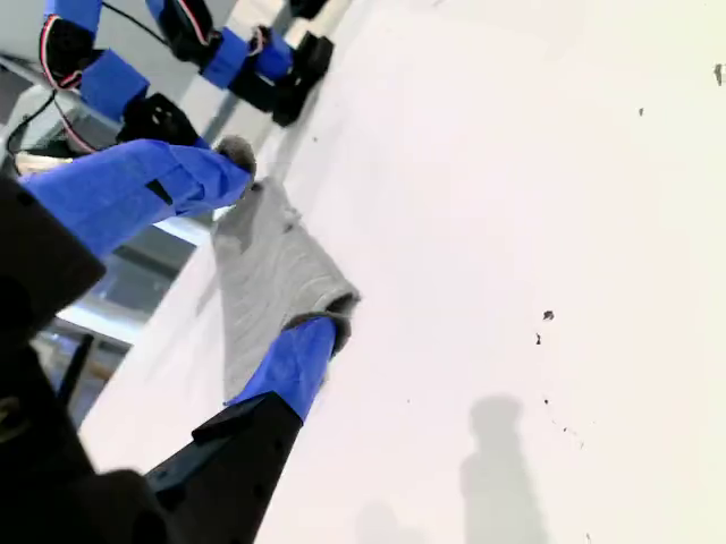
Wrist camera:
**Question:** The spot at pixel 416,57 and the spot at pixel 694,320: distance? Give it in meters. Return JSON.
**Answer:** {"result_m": 0.356}

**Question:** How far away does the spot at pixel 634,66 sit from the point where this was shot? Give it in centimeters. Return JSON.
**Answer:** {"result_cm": 20.4}

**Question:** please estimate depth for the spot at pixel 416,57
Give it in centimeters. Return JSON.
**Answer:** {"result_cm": 43.2}

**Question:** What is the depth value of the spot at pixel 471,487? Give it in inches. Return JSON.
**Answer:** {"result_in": 6.6}

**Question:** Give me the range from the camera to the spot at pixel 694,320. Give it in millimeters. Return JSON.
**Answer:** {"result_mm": 136}

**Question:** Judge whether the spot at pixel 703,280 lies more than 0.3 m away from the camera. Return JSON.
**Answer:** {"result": false}

